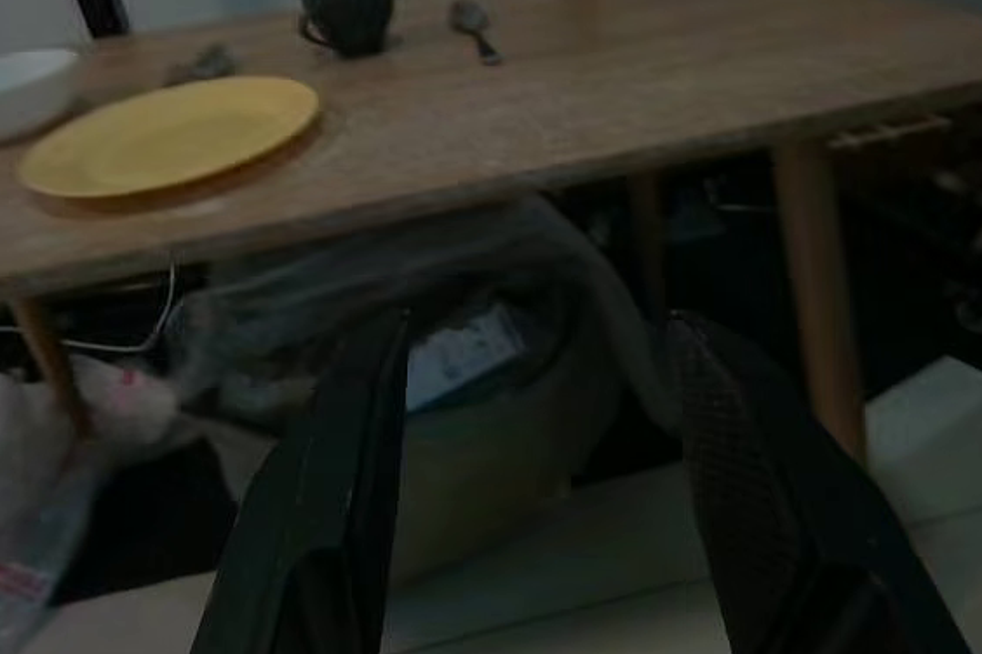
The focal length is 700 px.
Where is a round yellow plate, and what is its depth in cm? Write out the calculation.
Position in the image: (187, 133)
Opposite edges: (20, 174), (317, 100)
Apparent span = √((317 - 20)² + (174 - 100)²) = 306 px
Actual span ≈ 21.7 cm
Distance = focal length · actual span / apparent span = 700 · 21.7 / 306 = 49.6 cm
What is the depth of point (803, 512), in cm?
6.9
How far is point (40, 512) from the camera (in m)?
0.975
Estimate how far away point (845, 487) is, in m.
0.072
